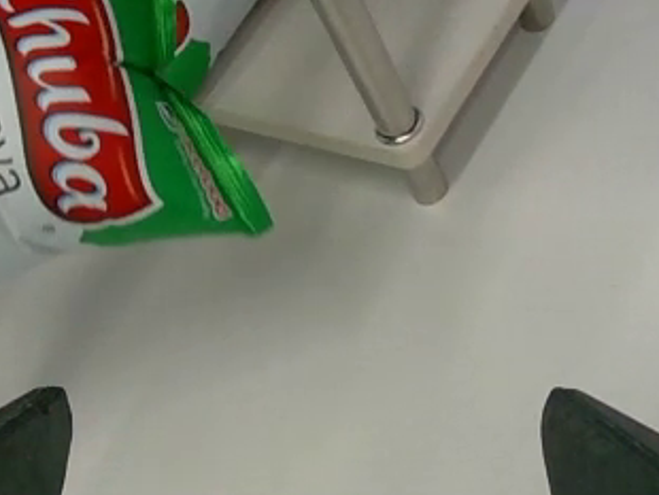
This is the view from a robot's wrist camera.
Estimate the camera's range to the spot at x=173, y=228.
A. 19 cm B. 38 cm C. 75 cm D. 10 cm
B
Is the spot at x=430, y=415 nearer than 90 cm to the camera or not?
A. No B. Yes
B
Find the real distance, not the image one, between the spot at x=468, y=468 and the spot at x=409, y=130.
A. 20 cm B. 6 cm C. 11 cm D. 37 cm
A
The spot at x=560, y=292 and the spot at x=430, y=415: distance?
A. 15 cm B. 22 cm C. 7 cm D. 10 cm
D
